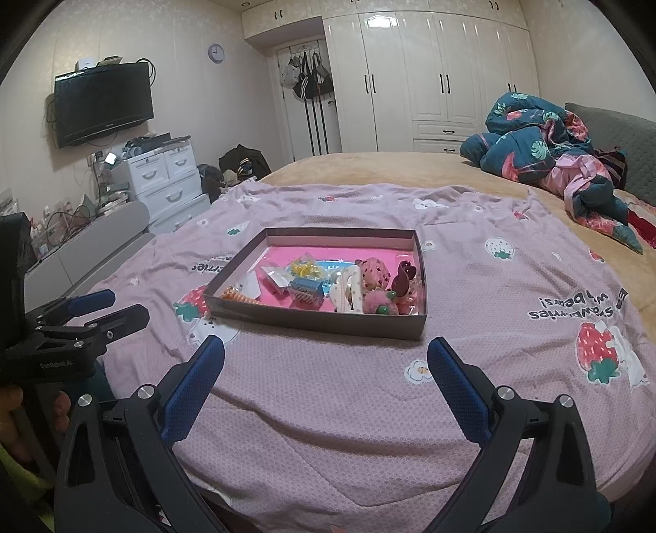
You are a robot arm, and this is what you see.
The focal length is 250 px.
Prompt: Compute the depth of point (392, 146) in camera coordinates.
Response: 96.1 in

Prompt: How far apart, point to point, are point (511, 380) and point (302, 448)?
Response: 8.6 in

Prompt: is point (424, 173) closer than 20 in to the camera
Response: Nope

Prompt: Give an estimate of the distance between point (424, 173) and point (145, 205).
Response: 56.8 in

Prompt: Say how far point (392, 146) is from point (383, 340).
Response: 105.1 in

